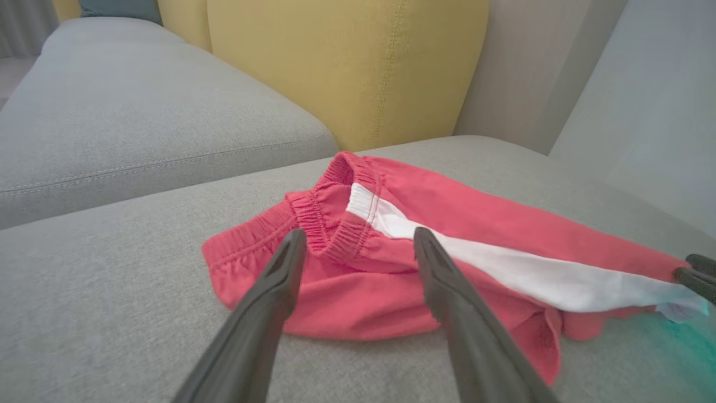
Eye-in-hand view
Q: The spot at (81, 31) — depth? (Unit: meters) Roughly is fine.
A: around 1.09 meters
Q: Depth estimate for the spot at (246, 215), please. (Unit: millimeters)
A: around 234 millimeters
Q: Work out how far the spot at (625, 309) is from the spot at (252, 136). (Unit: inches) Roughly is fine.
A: around 20 inches
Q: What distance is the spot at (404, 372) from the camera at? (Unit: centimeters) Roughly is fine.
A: around 14 centimeters
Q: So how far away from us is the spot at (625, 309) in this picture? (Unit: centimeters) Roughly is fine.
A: around 20 centimeters
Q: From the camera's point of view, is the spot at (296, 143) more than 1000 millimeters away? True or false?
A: false
